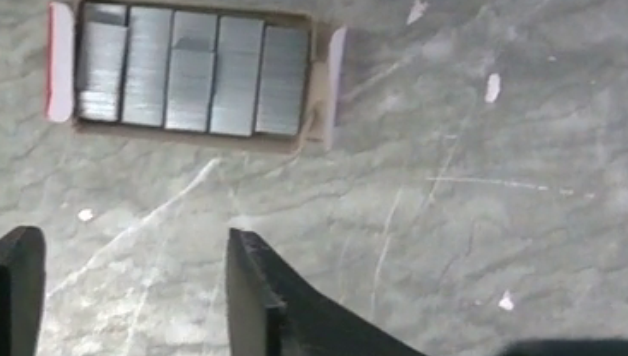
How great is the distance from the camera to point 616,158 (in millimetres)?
239

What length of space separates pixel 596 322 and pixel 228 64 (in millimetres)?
139

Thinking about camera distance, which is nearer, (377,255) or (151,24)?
(151,24)

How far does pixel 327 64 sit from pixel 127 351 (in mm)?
115

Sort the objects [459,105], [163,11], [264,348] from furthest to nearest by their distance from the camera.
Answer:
[459,105] > [163,11] > [264,348]

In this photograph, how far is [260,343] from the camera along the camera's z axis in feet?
0.35

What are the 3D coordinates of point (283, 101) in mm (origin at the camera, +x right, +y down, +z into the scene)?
(-10, -22, 220)

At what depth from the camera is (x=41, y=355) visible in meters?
0.24

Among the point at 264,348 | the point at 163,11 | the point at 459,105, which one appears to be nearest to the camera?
the point at 264,348

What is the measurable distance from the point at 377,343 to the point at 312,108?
0.456 ft

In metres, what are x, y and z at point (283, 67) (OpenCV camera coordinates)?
(-0.010, -0.032, 0.218)

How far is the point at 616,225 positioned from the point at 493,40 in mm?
68

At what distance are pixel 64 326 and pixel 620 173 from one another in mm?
179

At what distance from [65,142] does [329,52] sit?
0.09m

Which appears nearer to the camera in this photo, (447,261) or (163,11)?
(163,11)

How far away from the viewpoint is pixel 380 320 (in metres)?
0.25

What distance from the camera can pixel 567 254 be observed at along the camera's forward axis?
24.5 cm

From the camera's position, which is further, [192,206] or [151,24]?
[192,206]

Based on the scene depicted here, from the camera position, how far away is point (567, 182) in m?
0.24

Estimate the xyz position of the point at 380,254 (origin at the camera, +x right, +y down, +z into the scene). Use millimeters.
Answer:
(19, 24, 241)

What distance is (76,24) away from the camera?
8.07 inches

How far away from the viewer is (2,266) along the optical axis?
0.380ft

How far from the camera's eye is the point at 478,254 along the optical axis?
243mm
